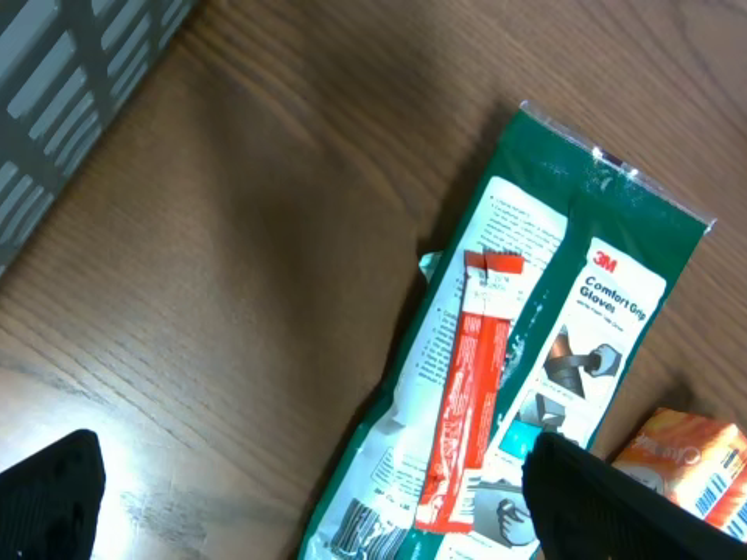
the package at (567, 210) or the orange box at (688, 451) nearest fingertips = The package.
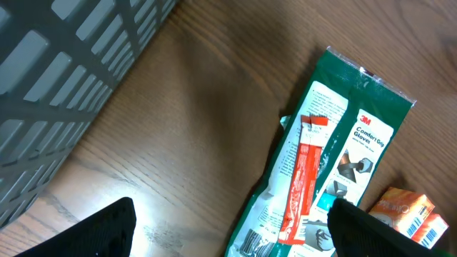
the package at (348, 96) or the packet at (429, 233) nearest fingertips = The package.
